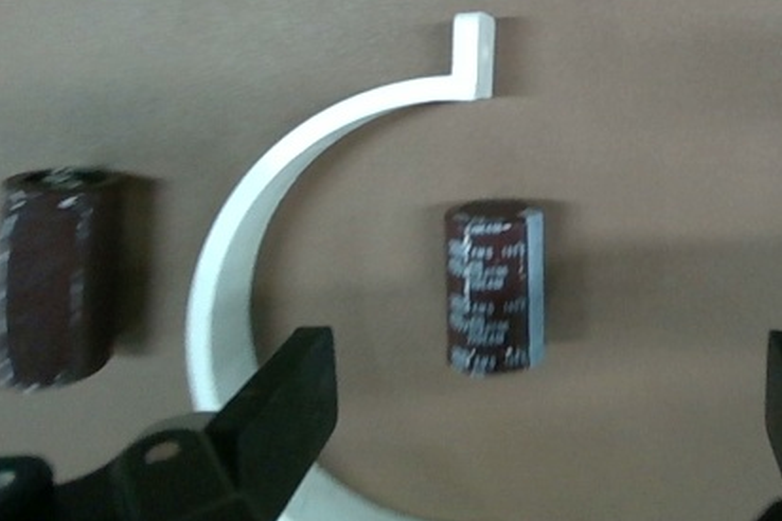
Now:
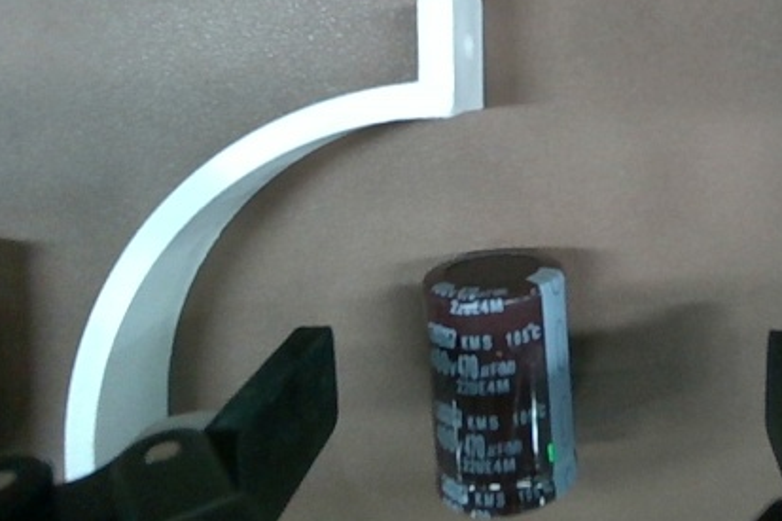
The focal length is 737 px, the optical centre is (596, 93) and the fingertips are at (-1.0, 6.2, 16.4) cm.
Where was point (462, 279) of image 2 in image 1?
[474, 211]
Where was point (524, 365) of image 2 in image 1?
[513, 270]
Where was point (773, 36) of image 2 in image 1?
[698, 57]
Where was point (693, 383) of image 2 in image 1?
[632, 300]
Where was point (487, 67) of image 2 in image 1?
[496, 68]
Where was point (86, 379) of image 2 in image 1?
[201, 291]
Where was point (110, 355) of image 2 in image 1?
[220, 270]
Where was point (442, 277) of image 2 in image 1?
[459, 210]
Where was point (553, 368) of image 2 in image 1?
[533, 276]
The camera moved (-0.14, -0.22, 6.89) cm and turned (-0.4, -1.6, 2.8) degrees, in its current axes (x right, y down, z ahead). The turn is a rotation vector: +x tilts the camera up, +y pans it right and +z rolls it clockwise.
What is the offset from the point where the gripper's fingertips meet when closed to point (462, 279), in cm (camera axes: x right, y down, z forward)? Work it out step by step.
Same point in image 1: (474, 211)
Lens distortion: small
Corrected for the turn = (474, 211) rotated by (0.4, 1.6, -2.8) degrees = (501, 211)
Shift in y = 211 - 279 = -68 px
Pixels from centre = 211 - 93 = 118 px
Depth = (focal length * move down - pixels from centre * move ahead) / shift = (737 * (-0.22) - 118 * 6.89) / (-68) = (-162.14 - 813.02) / (-68) = -975.16 / (-68) = 14.3 cm
Right of the camera = (x - centre x) * depth / focal length = (462 - 596) * 14.3 / 737 = -2.6 cm
Down from the camera = (y - centre y) * depth / focal length = (279 - 93) * 14.3 / 737 = 3.6 cm
Offset = (right, down, depth) - fingertips = (-2.6, 3.6, 14.3) - (-1.0, 6.2, 16.4) = (-1.6, -2.6, -2.1) cm
Between the fingers? no
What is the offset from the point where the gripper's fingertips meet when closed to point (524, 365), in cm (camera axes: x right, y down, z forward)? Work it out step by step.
Same point in image 1: (513, 270)
Lens distortion: small
Corrected for the turn = (513, 270) rotated by (0.4, 1.6, -2.8) degrees = (542, 267)
Shift in y = 267 - 365 = -98 px
Pixels from centre = 267 - 93 = 174 px
Depth = (focal length * move down - pixels from centre * move ahead) / shift = (737 * (-0.22) - 174 * 6.89) / (-98) = (-162.14 - 1198.86) / (-98) = -1361 / (-98) = 13.9 cm
Right of the camera = (x - centre x) * depth / focal length = (524 - 596) * 13.9 / 737 = -1.4 cm
Down from the camera = (y - centre y) * depth / focal length = (365 - 93) * 13.9 / 737 = 5.1 cm
Offset = (right, down, depth) - fingertips = (-1.4, 5.1, 13.9) - (-1.0, 6.2, 16.4) = (-0.4, -1.1, -2.5) cm
Between the fingers? maybe
